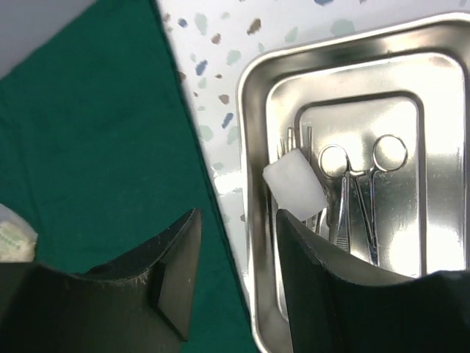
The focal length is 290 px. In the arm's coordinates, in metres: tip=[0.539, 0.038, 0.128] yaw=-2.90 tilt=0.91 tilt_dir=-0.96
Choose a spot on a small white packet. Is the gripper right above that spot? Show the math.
Small white packet: at (18, 238)
Spot straight below the gripper: (283, 199)
Offset right in the image ≈ -0.385 m
Offset up in the image ≈ -0.075 m
Image right, in the arm's axes = (cos(yaw), sin(yaw)) = (cos(-2.90), sin(-2.90)) = (-0.971, -0.239)
Image up, in the arm's axes = (-sin(yaw), cos(yaw)) = (0.239, -0.971)
Move = offset right × image right + offset up × image up = -0.385 × (-0.971, -0.239) + (-0.075) × (0.239, -0.971) = (0.356, 0.165) m
New position = tip + move = (0.539, 0.038) + (0.356, 0.165) = (0.895, 0.203) m
Length of the move = √(0.356² + 0.165²) = 0.392 m
Lined up (within 0.02 m)? 0.392 ≥ 0.02, so no
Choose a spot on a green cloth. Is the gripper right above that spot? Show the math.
Green cloth: at (101, 165)
Spot straight below the gripper: (283, 199)
Offset right in the image ≈ -0.228 m
Offset up in the image ≈ 0.027 m
Image right, in the arm's axes = (cos(yaw), sin(yaw)) = (cos(-2.90), sin(-2.90)) = (-0.971, -0.239)
Image up, in the arm's axes = (-sin(yaw), cos(yaw)) = (0.239, -0.971)
Move = offset right × image right + offset up × image up = -0.228 × (-0.971, -0.239) + 0.027 × (0.239, -0.971) = (0.228, 0.028) m
New position = tip + move = (0.539, 0.038) + (0.228, 0.028) = (0.767, 0.066) m
Length of the move = √(0.228² + 0.028²) = 0.230 m
Lined up (within 0.02 m)? 0.230 ≥ 0.02, so no
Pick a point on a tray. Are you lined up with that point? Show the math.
Tray: at (346, 92)
Spot straight below the gripper: (283, 199)
Offset right in the image ≈ 0.043 m
Offset up in the image ≈ 0.083 m
Image right, in the arm's axes = (cos(yaw), sin(yaw)) = (cos(-2.90), sin(-2.90)) = (-0.971, -0.239)
Image up, in the arm's axes = (-sin(yaw), cos(yaw)) = (0.239, -0.971)
Move = offset right × image right + offset up × image up = 0.043 × (-0.971, -0.239) + 0.083 × (0.239, -0.971) = (-0.022, -0.091) m
New position = tip + move = (0.539, 0.038) + (-0.022, -0.091) = (0.517, -0.053) m
Length of the move = √((-0.022)² + (-0.091)²) = 0.094 m
Lined up (within 0.02 m)? 0.094 ≥ 0.02, so no
